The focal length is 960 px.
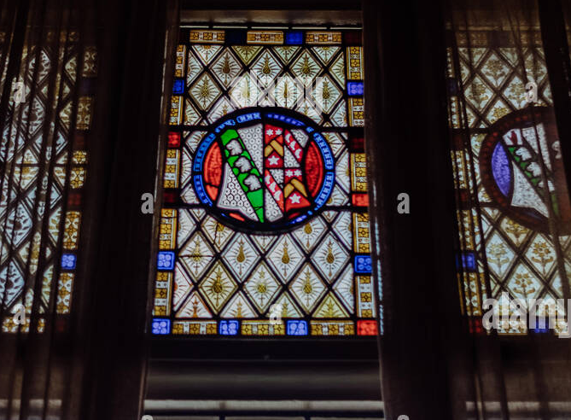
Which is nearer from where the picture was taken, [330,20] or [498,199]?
[498,199]

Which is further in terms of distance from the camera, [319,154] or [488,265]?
[319,154]

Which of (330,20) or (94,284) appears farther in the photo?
(330,20)

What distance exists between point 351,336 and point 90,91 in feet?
4.59

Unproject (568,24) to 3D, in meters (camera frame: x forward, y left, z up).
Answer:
(3.98, -1.18, 0.77)

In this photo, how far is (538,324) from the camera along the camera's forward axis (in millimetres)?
3256

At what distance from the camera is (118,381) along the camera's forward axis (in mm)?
3133

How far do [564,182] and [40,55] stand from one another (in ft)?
6.86

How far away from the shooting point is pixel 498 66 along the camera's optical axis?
388 centimetres

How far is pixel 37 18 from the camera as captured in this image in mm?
3936

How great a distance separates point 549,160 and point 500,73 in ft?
1.47

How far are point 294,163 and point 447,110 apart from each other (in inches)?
27.5

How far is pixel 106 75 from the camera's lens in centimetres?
384

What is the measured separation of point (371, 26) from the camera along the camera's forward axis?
3.99m

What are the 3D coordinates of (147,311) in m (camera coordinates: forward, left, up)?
(3.28, 0.47, -0.34)

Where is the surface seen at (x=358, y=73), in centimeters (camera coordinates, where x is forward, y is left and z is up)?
(427, -32, 61)

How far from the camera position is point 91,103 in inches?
148

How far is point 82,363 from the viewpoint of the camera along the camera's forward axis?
313cm

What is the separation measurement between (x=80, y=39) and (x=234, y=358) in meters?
1.43

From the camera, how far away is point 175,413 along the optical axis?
3507mm

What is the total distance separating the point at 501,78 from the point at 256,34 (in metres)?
1.17
